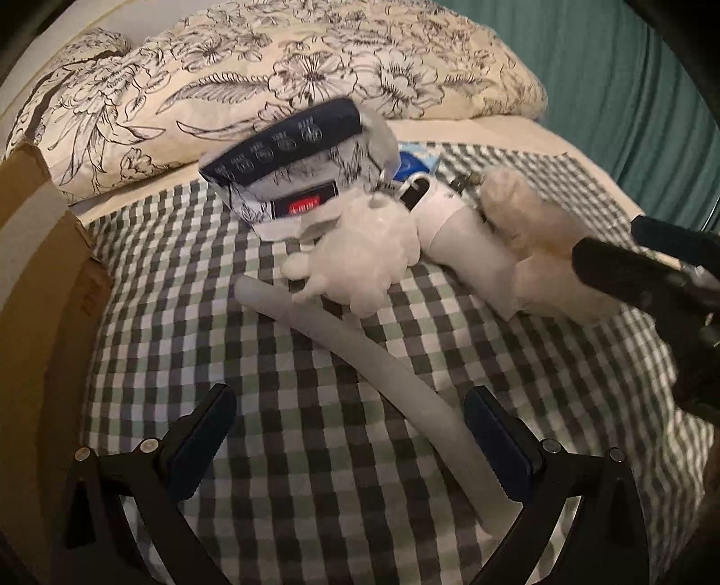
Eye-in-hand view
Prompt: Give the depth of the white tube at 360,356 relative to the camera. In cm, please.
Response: Somewhere near 12.5 centimetres.

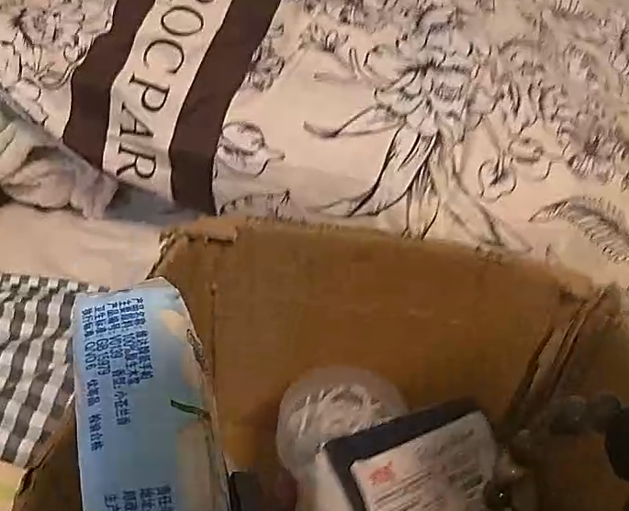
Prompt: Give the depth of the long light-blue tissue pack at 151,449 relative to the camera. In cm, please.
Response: Somewhere near 7.0 centimetres.

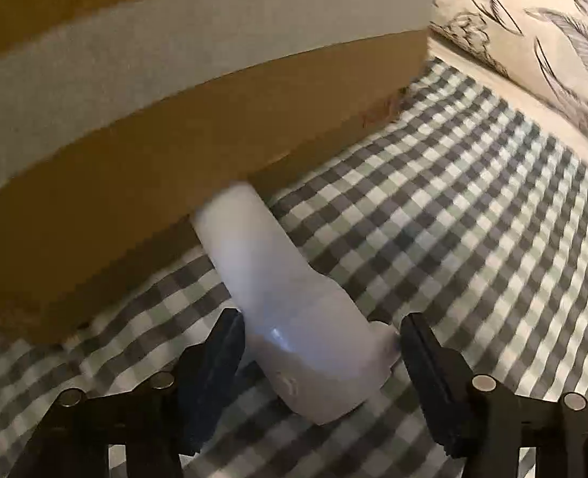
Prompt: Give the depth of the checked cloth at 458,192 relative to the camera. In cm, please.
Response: Somewhere near 18.9 centimetres.

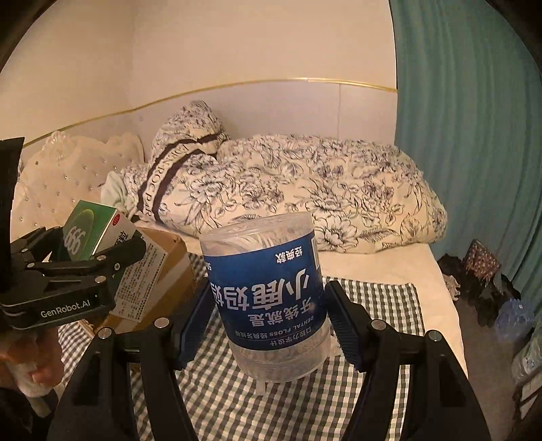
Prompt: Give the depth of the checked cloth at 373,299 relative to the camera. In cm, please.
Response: Somewhere near 41.9 centimetres.

